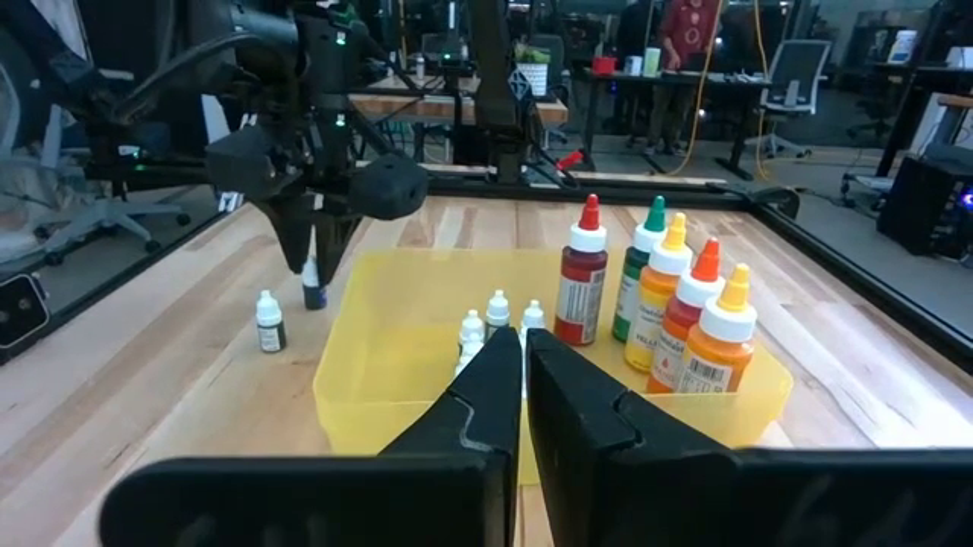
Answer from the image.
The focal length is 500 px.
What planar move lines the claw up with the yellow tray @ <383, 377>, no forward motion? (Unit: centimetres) For the TCP to aim directly at the yellow tray @ <383, 377>, the required in-plane correction is 8.2 centimeters left and 14.1 centimeters down.
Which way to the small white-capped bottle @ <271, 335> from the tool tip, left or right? Relative to the gripper, the small white-capped bottle @ <271, 335> is on the left.
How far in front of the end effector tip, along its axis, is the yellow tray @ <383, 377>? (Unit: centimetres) The forward distance from the fingertips along the approach axis to the yellow tray @ <383, 377> is 21.0 centimeters.
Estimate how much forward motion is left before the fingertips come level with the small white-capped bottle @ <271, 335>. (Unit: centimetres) Ignoring sideways offset, the small white-capped bottle @ <271, 335> is ahead of the fingertips along the tool axis by 23.4 centimeters.
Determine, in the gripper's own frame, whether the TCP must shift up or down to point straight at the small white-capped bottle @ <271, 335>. In gripper coordinates, pointing straight at the small white-capped bottle @ <271, 335> requires the gripper to move down.
